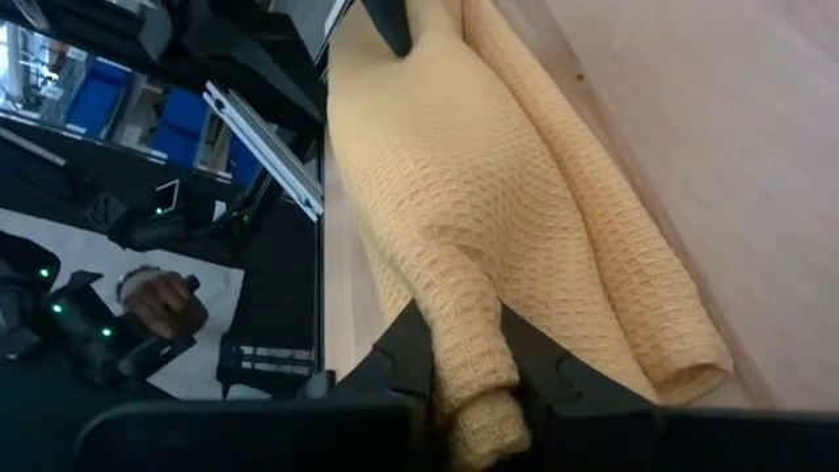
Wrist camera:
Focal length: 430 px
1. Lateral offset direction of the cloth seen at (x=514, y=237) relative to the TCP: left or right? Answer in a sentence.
The lateral correction needed for the cloth seen at (x=514, y=237) is to the right.
